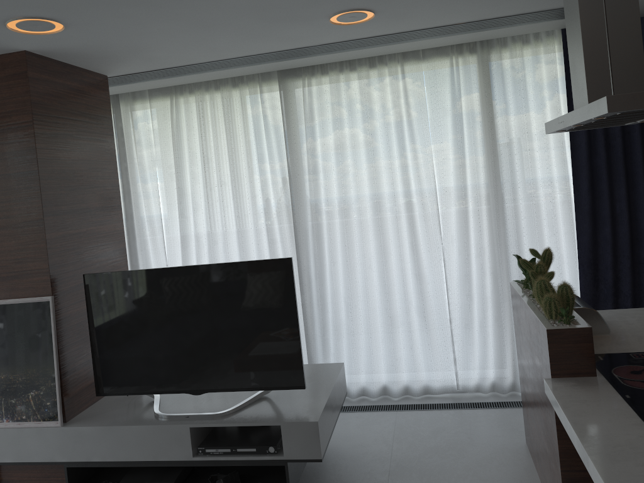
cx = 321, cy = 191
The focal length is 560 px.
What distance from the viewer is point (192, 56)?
11.6ft

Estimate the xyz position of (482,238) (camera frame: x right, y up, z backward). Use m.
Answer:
(1.17, -0.34, -4.04)

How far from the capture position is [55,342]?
118 inches

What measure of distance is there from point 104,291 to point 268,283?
966mm

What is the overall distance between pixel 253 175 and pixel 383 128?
3.52 ft

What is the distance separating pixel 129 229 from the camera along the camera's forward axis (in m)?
4.57

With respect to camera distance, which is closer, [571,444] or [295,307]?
[571,444]

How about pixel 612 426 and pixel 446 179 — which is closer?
pixel 612 426

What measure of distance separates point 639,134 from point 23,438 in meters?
4.20

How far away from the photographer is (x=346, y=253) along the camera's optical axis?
4185mm

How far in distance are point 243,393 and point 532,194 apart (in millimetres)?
2359

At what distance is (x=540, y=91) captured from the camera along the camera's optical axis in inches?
154

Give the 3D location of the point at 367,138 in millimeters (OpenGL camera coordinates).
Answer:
(339, 400, -4127)

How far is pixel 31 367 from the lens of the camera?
3044 millimetres

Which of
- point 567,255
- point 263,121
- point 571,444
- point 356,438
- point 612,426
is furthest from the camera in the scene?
point 263,121

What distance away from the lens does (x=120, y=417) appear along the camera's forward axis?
303 cm

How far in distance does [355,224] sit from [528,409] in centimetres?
174

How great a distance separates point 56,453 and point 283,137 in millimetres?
2529

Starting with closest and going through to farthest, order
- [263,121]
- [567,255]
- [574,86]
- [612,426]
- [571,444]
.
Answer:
1. [612,426]
2. [571,444]
3. [574,86]
4. [567,255]
5. [263,121]

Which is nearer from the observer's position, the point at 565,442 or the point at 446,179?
the point at 565,442

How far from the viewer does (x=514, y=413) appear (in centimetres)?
372

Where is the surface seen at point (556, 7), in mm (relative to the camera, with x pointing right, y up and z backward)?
(1378, 1086, -3268)

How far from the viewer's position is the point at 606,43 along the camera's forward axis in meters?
2.48
